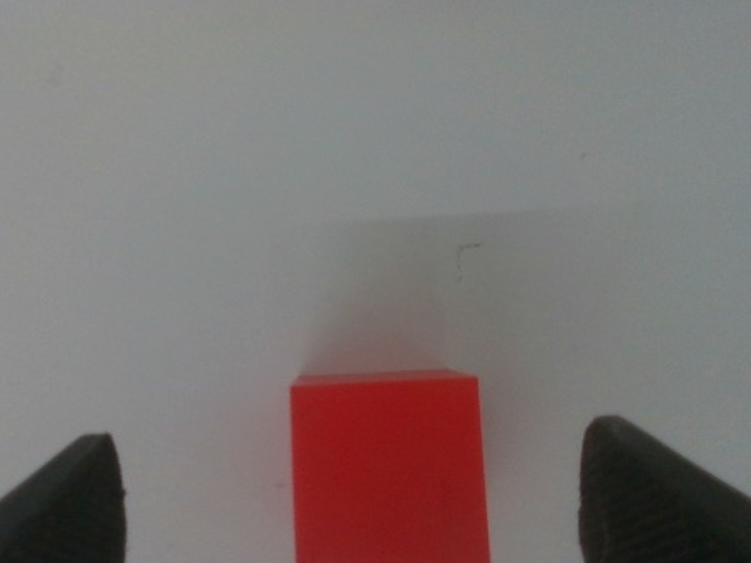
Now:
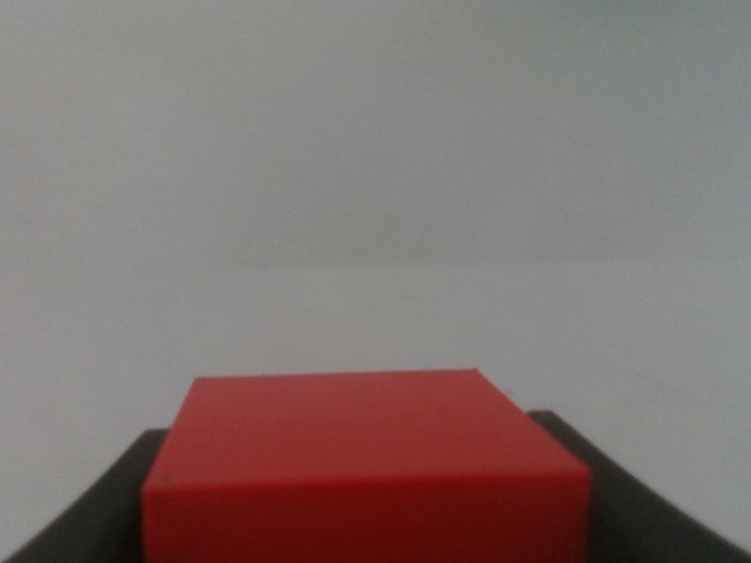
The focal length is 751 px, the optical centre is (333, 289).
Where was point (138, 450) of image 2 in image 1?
on the gripper
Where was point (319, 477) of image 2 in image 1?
moved
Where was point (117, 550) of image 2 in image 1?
on the gripper
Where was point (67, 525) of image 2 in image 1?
on the gripper
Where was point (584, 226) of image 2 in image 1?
out of view
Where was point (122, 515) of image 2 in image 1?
on the gripper
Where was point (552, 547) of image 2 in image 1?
on the gripper
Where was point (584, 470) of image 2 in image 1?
on the gripper
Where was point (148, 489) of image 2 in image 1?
on the gripper
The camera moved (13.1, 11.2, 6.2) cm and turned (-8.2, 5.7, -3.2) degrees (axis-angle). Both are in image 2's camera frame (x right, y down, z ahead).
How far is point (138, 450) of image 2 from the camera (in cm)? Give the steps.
Match in image 1: it moves with the camera, so can't triangulate
Depth ~ 10.7 cm
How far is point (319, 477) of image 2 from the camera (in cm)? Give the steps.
Match in image 1: it moved, so can't triangulate
Depth ~ 9.5 cm
